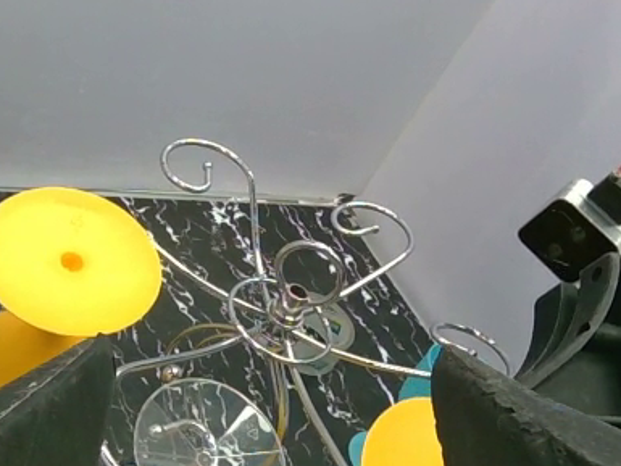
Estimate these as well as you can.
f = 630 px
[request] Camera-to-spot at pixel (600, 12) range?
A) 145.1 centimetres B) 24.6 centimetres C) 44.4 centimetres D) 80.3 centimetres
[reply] D)
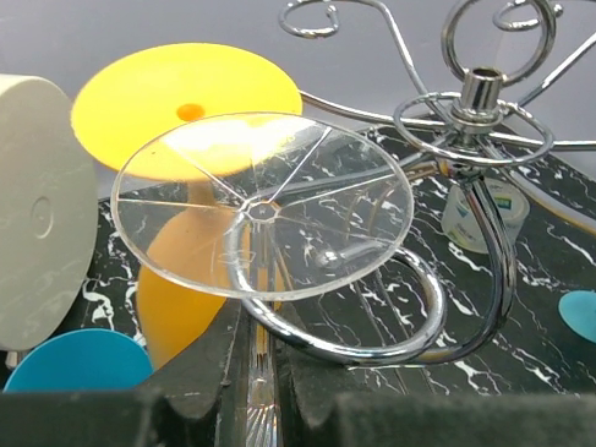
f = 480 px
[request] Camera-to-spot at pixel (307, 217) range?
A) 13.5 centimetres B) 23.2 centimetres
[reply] A)
